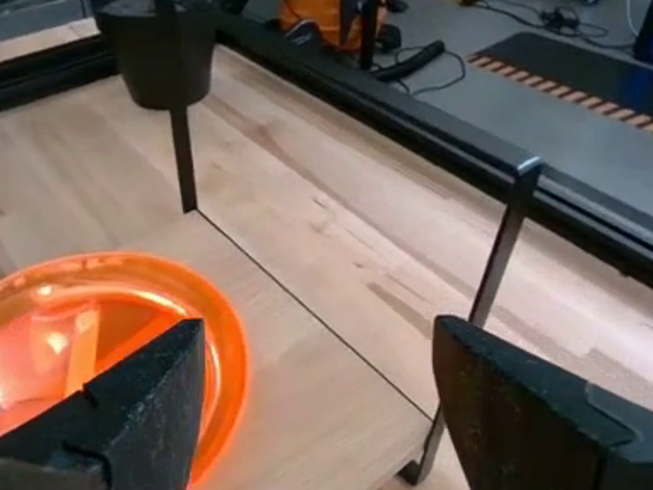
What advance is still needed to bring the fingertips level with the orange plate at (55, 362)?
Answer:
~13.4 centimeters.
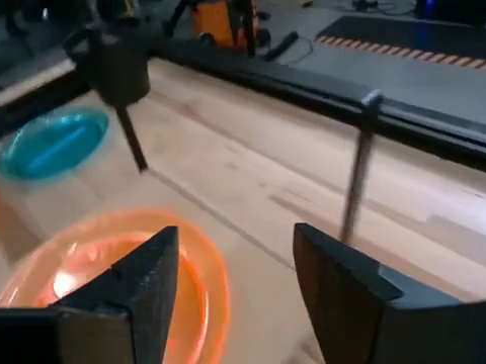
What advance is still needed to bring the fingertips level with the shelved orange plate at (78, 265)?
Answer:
~11.1 centimeters.
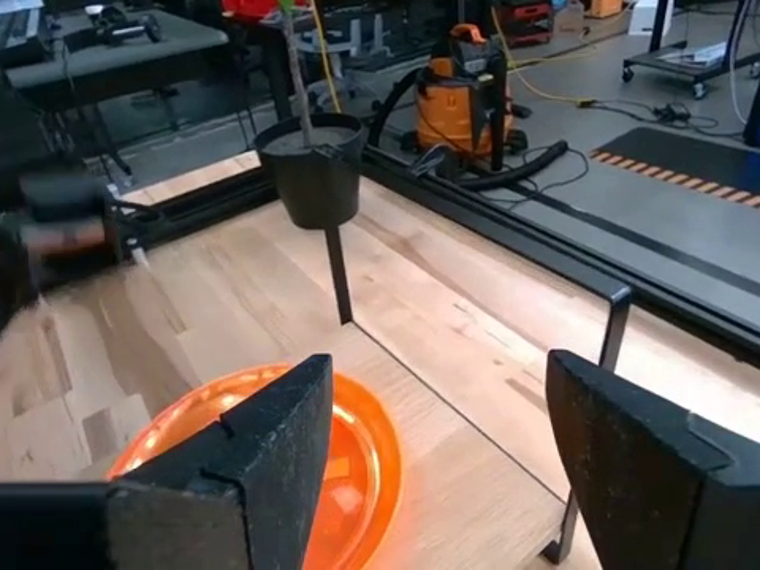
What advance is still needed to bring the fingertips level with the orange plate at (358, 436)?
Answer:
~14.4 centimeters.
